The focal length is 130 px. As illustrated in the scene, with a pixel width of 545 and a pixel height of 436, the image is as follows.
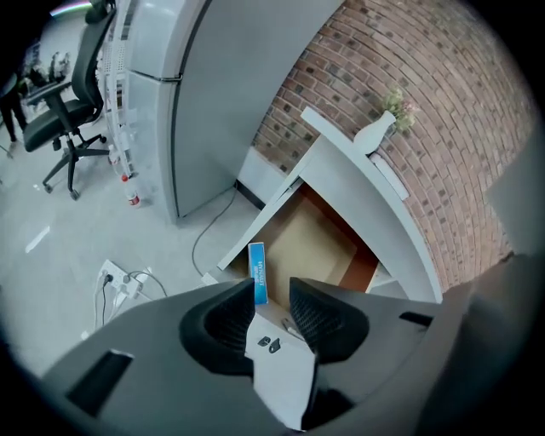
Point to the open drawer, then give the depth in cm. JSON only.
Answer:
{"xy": [311, 239], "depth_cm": 35.4}

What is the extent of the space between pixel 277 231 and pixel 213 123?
48.2 cm

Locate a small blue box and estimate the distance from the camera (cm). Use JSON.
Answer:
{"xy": [257, 273], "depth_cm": 15.6}

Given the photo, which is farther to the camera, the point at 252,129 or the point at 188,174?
the point at 252,129

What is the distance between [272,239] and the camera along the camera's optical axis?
32.7 cm

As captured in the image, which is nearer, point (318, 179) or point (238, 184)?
point (318, 179)

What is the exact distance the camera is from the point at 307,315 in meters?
0.074

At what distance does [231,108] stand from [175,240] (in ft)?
2.429

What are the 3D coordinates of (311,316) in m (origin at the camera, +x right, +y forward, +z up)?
(0.024, 0.070, -0.063)

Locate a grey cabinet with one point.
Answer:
[205, 94]

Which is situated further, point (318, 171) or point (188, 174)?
point (188, 174)

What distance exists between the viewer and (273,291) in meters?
0.300

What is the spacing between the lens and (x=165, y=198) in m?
0.477

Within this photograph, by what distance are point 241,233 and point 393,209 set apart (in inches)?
33.63

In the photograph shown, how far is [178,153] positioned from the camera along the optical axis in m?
0.386

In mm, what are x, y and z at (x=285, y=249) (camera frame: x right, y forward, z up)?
(32, 331, -79)

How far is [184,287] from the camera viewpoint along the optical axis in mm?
554

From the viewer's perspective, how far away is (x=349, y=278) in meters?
0.320

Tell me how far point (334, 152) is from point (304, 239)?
242 millimetres

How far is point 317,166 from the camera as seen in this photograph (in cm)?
18.3
